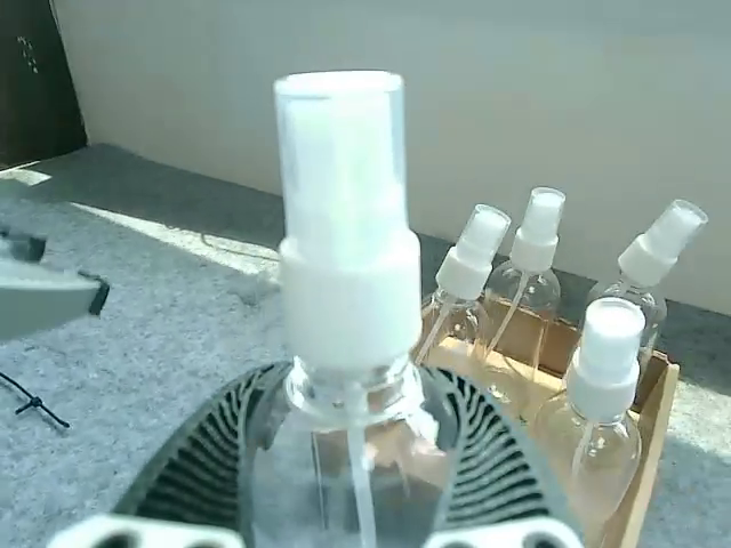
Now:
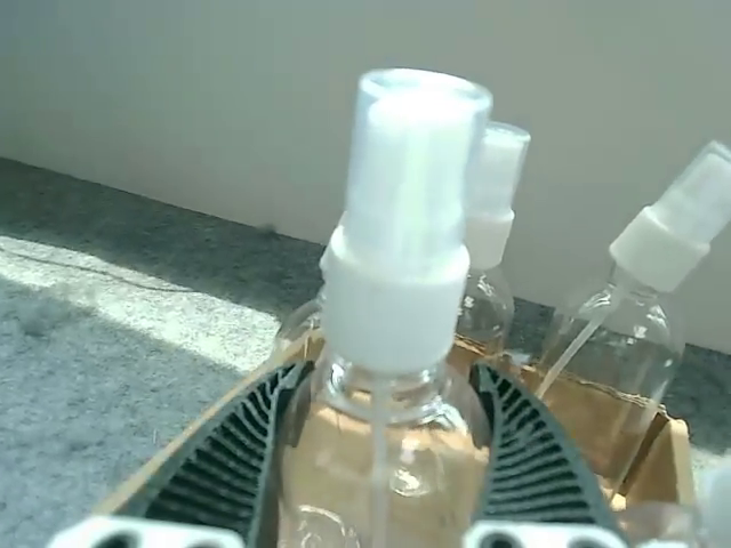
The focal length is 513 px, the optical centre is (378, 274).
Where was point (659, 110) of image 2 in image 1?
[692, 135]
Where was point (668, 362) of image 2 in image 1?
[655, 325]
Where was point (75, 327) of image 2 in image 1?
[272, 298]
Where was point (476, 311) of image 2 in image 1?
[535, 295]
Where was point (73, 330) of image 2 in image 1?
[271, 300]
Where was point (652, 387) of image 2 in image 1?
[647, 340]
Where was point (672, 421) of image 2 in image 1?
[669, 365]
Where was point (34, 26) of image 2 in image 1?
[209, 73]
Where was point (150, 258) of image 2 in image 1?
hidden
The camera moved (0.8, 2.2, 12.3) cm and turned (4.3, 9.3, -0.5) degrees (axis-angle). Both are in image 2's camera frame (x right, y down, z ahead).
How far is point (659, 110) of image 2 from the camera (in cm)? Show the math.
Match in image 1: (692, 135)
Lens distortion: small
Without the rotation = (692, 135) rotated by (-4.3, -9.3, 0.5) degrees = (584, 187)
Parallax in y = 187 - 110 = 77 px
Pixels from centre = 187 - 274 = -87 px
Depth = (focal length * move down - pixels from centre * move ahead) / parallax = (513 * 2.2 - (-87) * 12.3) / 77 = (1128.6 - (-1070.1)) / 77 = 2198.7 / 77 = 28.6 cm
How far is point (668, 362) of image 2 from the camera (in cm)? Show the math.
Match in image 1: (655, 325)
Lens distortion: small
Without the rotation = (655, 325) rotated by (-4.3, -9.3, 0.5) degrees = (557, 361)
Parallax in x = 557 - 668 = -111 px
Pixels from centre = 557 - 378 = 179 px
Depth = (focal length * move right - pixels from centre * move ahead) / parallax = (513 * 0.8 - 179 * 12.3) / (-111) = (410.4 - 2201.7) / (-111) = -1791.3 / (-111) = 16.1 cm
